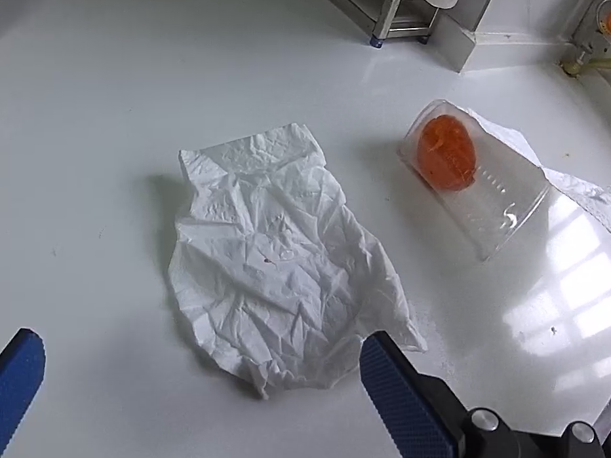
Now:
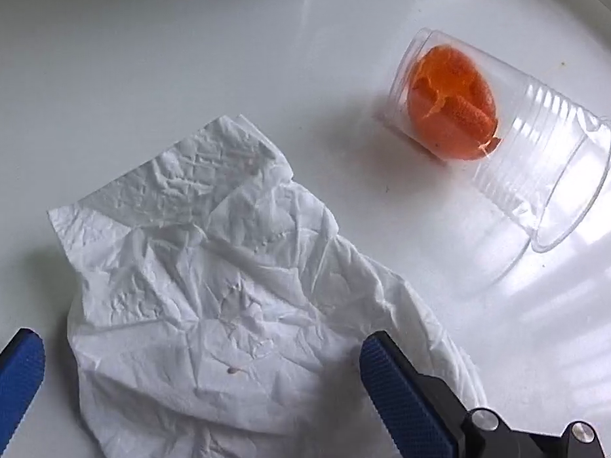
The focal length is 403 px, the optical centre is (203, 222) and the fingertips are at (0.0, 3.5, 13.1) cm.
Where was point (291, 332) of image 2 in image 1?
[306, 253]
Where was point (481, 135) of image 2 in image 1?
[459, 174]
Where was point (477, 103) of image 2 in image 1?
[463, 154]
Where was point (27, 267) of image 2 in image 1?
[150, 184]
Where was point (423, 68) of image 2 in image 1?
[433, 124]
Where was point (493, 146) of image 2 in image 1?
[468, 184]
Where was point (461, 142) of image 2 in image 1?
[446, 176]
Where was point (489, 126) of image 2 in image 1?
[468, 170]
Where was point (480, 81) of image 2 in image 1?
[469, 140]
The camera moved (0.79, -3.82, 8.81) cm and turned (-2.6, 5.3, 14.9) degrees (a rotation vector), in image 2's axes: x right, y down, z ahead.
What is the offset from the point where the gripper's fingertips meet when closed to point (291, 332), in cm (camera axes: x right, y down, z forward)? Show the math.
Same point in image 1: (306, 253)
Lens distortion: small
With the camera's turn undone = (306, 253) rotated by (2.6, -5.3, -14.9) degrees = (269, 212)
Disparity in y = 212 − 332 = -120 px
Pixels from centre = 212 − 222 = -10 px
Depth = (focal length × move down − pixels from centre × move ahead) ÷ disparity = (403 × (-3.82) − (-10) × 8.81) ÷ (-120) = (-1539.46 − (-88.1)) ÷ (-120) = -1451.36 ÷ (-120) = 12.1 cm
Right of the camera ≈ 2.8 cm
Down from the camera ≈ 3.5 cm
From the fingertips = (right, down, depth) − fingertips = (2.8, 3.5, 12.1) − (0.0, 3.5, 13.1) = (2.8, 0.0, -1.0) cm
Would closing now pinch that exact spot? maybe
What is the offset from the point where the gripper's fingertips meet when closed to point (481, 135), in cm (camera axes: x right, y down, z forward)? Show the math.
Same point in image 1: (459, 174)
Lens distortion: large, but it mostly cancels out here
With the camera's turn undone = (459, 174) rotated by (2.6, -5.3, -14.9) degrees = (390, 101)
Disparity in x = 390 − 481 = -91 px
Pixels from centre = 390 − 203 = 187 px
Depth = (focal length × move right − pixels from centre × move ahead) ÷ disparity = (403 × 0.79 − 187 × 8.81) ÷ (-91) = (318.37 − 1647.47) ÷ (-91) = -1329.1 ÷ (-91) = 14.6 cm
Right of the camera ≈ 12.5 cm
Down from the camera ≈ -3.9 cm
From the fingertips = (right, down, depth) − fingertips = (12.5, -3.9, 14.6) − (0.0, 3.5, 13.1) = (12.5, -7.4, 1.5) cm
Would closing now pinch that exact spot? no
